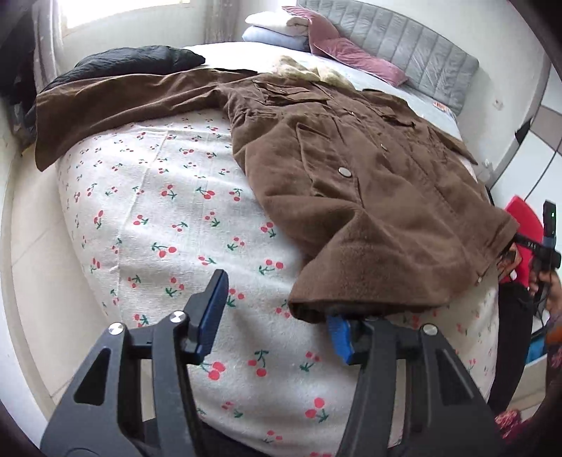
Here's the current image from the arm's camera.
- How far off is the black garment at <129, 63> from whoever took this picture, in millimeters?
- Roughly 310 mm.
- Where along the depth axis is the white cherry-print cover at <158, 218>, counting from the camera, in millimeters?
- Roughly 156 mm.
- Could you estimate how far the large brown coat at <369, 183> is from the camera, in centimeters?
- Roughly 19.0 cm.
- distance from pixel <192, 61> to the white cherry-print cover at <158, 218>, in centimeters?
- Roughly 67.7 cm.
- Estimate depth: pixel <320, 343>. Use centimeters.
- Roughly 11.0 cm.
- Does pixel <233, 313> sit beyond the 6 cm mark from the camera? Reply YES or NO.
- YES.
